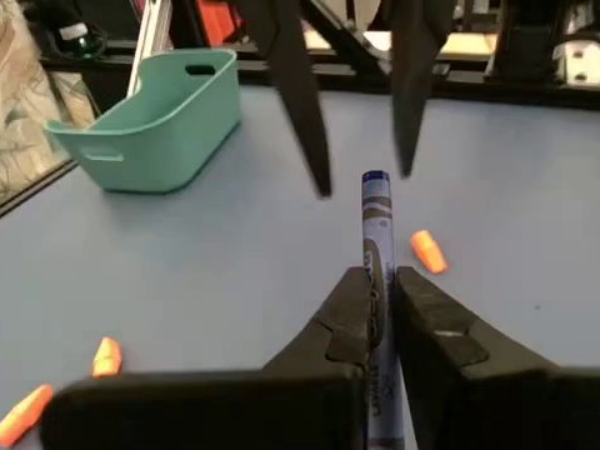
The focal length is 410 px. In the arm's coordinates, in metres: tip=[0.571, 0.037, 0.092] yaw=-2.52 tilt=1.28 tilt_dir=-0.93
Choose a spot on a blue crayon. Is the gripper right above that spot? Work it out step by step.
Blue crayon: pixel (375, 219)
Where the gripper would land: (384, 443)
Error right in the image ≈ 0.000 m
Error up in the image ≈ 0.014 m
Image right, in the arm's axes = (cos(yaw), sin(yaw)) = (cos(-2.52), sin(-2.52)) = (-0.813, -0.582)
Image up, in the arm's axes = (-sin(yaw), cos(yaw)) = (0.582, -0.813)
Move = error right · image right + error up · image up = 0.000 · (-0.813, -0.582) + 0.014 · (0.582, -0.813) = (0.008, -0.011) m
Target = tip + move = (0.571, 0.037) + (0.008, -0.011) = (0.579, 0.026) m
Length of the move = √(0.008² + (-0.011)²) = 0.014 m
Lined up (within 0.02 m)? 0.014 < 0.02, so yes
